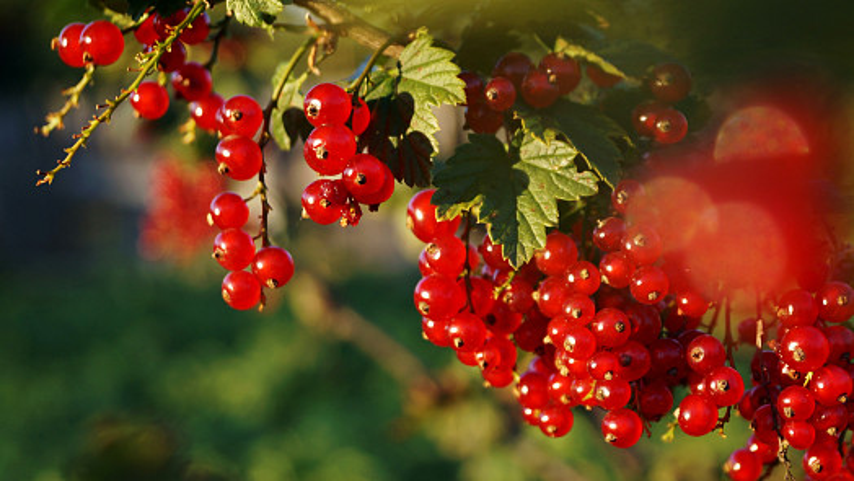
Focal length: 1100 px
The longest measurement of the red currant bunch at pixel (341, 158) is around 1.1 inches.
To fit around the green foliage at pixel (512, 188), the fingers should spread 1.2 inches.
